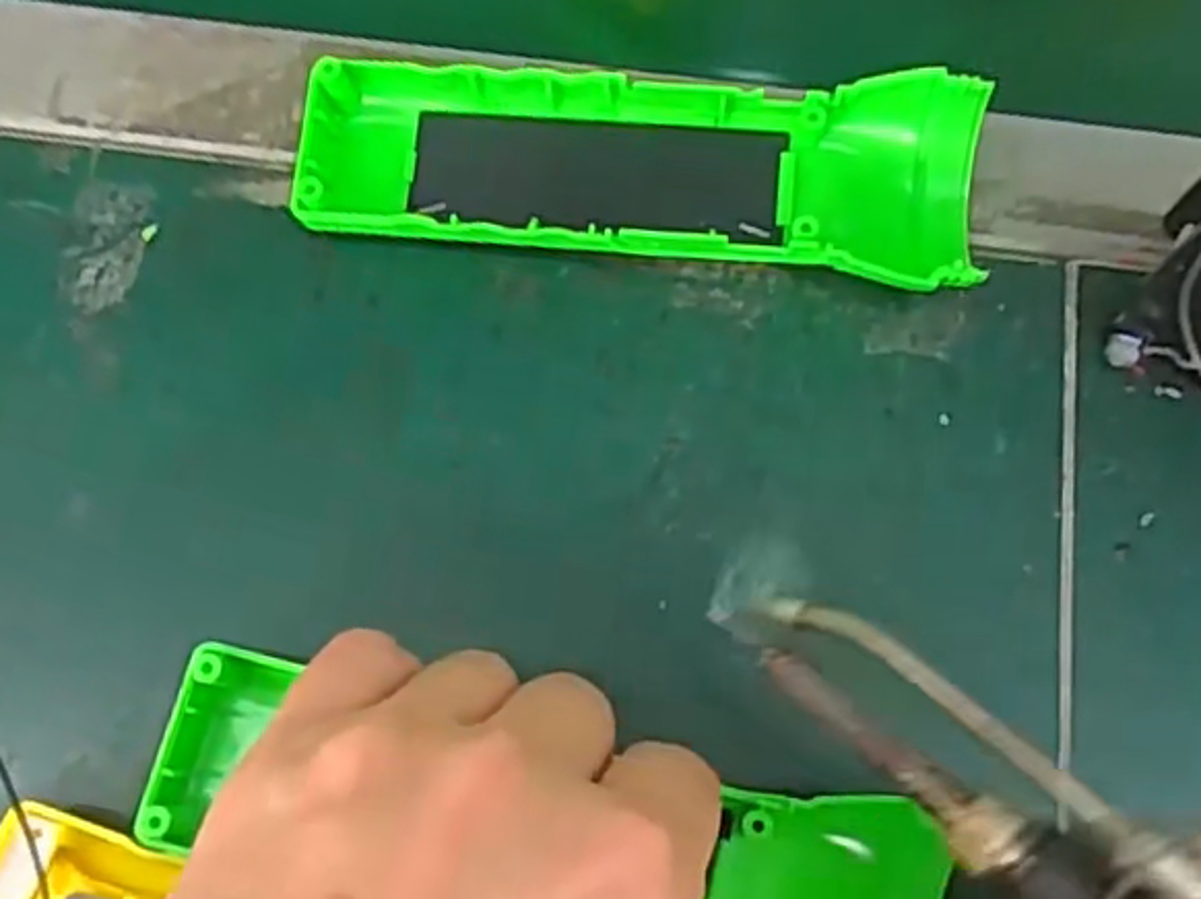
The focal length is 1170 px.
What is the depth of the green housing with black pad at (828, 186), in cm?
28.3
